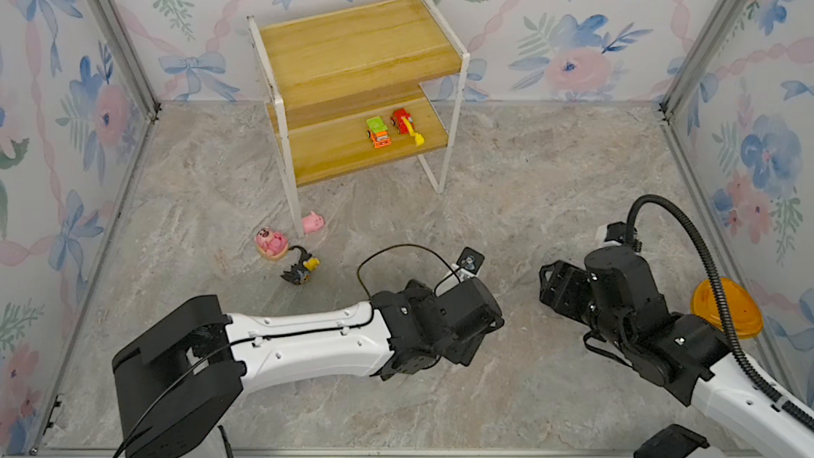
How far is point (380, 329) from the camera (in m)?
0.57
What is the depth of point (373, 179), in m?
1.11
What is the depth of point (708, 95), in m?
1.15
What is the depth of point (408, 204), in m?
1.07
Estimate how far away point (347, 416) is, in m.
0.82
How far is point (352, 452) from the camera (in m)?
0.81
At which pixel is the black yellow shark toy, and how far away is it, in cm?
(303, 268), 94.6 cm
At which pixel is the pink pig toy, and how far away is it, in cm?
(312, 222), 101.5 cm
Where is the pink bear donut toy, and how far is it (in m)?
(270, 244), 0.977 m
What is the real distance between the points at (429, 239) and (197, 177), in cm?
48.5
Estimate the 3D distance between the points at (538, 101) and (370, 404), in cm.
77.8
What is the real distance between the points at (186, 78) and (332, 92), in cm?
56.6
